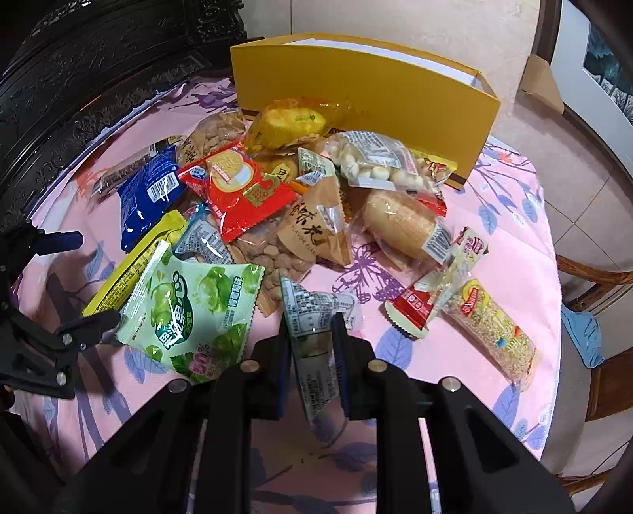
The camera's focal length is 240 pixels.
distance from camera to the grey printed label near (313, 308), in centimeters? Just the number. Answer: 11.2
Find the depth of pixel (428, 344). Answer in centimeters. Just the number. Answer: 14.8
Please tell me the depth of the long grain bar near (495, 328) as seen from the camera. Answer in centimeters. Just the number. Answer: 12.7
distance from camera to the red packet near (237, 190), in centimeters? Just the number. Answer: 16.2
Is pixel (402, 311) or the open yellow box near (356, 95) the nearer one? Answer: pixel (402, 311)
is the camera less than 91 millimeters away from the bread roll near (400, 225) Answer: No
